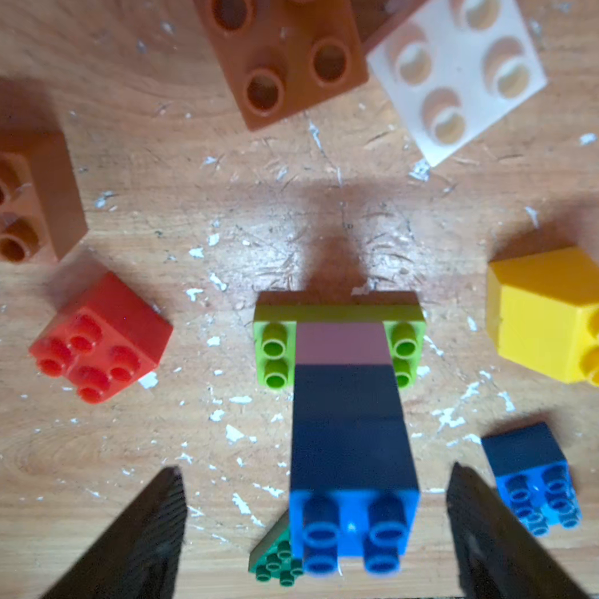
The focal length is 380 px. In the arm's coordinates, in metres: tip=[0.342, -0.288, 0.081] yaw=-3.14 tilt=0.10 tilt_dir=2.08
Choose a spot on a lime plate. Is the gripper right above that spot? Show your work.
Lime plate: pixel (274, 347)
Where the gripper would land: (311, 484)
Gap right in the picture ~ -0.012 m
Gap up in the picture ~ -0.004 m
Picture right, in the arm's axes = (cos(yaw), sin(yaw)) = (cos(-3.14), sin(-3.14)) = (-1.000, -0.002)
Picture up, in the arm's axes = (-sin(yaw), cos(yaw)) = (0.002, -1.000)
Move = gap right * picture right + gap up * picture up = -0.012 * (-1.000, -0.002) + (-0.004) * (0.002, -1.000) = (0.012, 0.004) m
New position = tip + move = (0.342, -0.288) + (0.012, 0.004) = (0.354, -0.284) m
Distance to move = sqrt(0.012**2 + 0.004**2) = 0.013 m
Lined up (within 0.02 m)? 0.013 < 0.02, so yes
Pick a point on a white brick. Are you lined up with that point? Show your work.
White brick: pixel (458, 53)
Where the gripper would land: (311, 484)
Gap right in the picture ~ 0.035 m
Gap up in the picture ~ 0.086 m
Picture right, in the arm's axes = (cos(yaw), sin(yaw)) = (cos(-3.14), sin(-3.14)) = (-1.000, -0.002)
Picture up, in the arm's axes = (-sin(yaw), cos(yaw)) = (0.002, -1.000)
Move = gap right * picture right + gap up * picture up = 0.035 * (-1.000, -0.002) + 0.086 * (0.002, -1.000) = (-0.035, -0.086) m
New position = tip + move = (0.342, -0.288) + (-0.035, -0.086) = (0.307, -0.374) m
Distance to move = sqrt((-0.035)**2 + (-0.086)**2) = 0.093 m
Lined up (within 0.02 m)? 0.093 >= 0.02, so no
